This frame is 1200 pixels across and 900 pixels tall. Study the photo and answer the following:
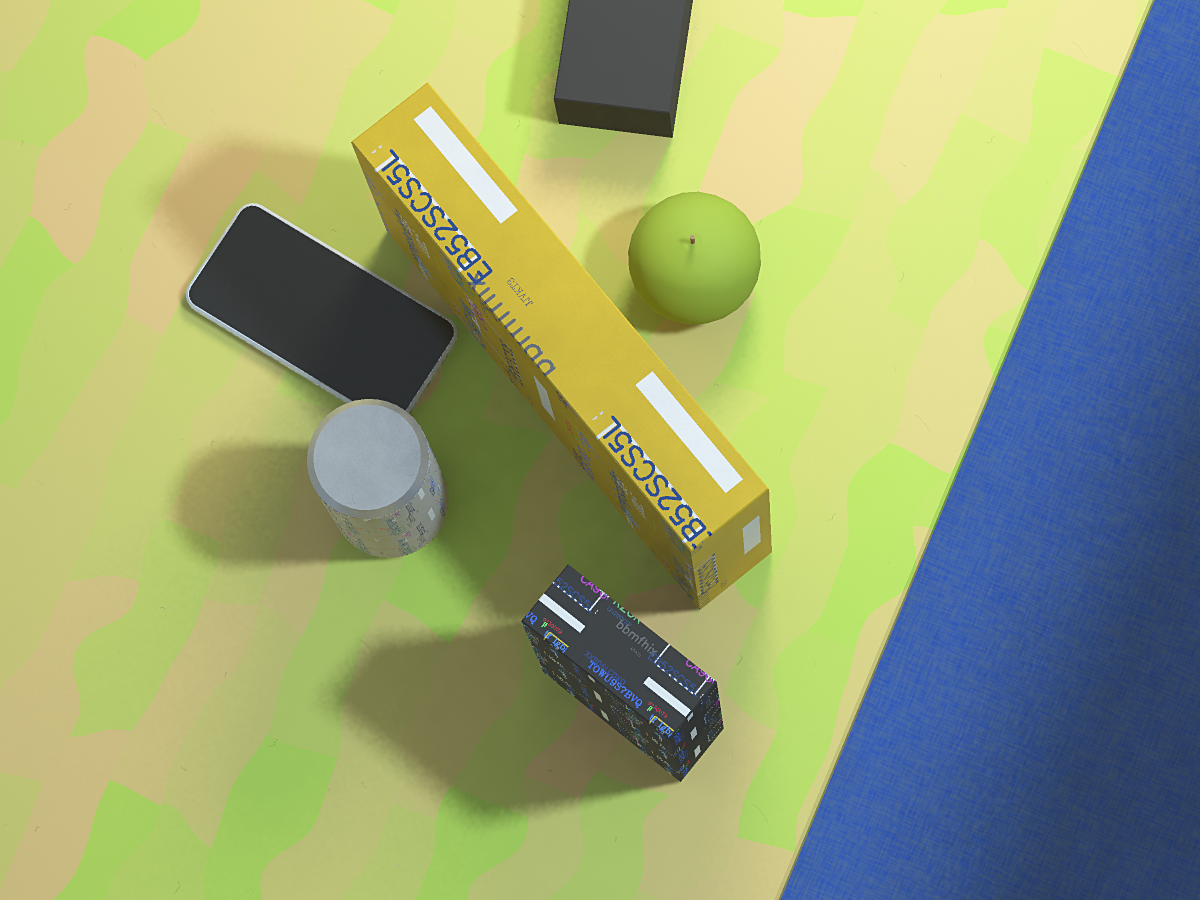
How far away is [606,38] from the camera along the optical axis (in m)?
2.147

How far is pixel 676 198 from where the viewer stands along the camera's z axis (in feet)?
6.946

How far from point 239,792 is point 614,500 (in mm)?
266

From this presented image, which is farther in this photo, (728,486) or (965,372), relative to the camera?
(965,372)

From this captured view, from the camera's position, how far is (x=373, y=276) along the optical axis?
85.31 inches

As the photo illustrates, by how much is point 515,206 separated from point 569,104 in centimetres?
17.0

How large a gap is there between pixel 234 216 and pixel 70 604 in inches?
9.55

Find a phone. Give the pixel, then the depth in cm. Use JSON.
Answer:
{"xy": [320, 311], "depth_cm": 216.4}

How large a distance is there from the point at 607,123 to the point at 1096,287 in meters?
0.898

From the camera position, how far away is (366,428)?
203.1 centimetres

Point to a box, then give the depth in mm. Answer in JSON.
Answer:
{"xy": [566, 346], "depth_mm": 1977}

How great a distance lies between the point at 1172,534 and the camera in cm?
293.6

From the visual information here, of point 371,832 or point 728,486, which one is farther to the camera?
point 371,832

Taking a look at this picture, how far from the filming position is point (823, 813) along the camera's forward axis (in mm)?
2904

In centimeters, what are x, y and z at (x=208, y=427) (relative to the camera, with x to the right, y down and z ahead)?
(-22.4, -1.3, 216.2)

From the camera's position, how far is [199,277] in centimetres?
217.2

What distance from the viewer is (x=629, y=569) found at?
213.1 cm

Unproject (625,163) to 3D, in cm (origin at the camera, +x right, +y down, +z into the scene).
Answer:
(1.5, -16.6, 218.2)
